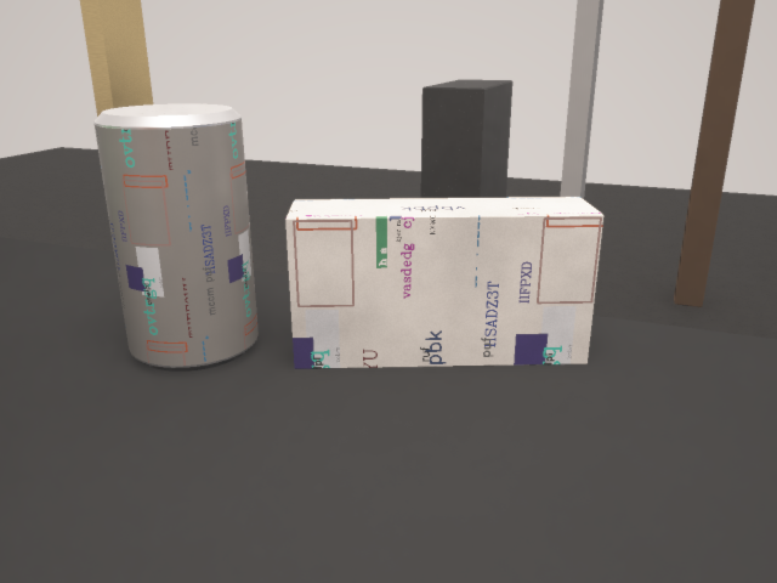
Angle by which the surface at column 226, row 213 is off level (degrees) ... 90
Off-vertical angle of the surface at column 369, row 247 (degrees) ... 0
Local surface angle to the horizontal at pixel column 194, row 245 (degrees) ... 90
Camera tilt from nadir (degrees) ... 69
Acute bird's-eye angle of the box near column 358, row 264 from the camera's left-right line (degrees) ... 2
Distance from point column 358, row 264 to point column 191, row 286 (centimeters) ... 7.9
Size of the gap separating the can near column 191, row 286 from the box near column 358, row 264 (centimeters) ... 2.2
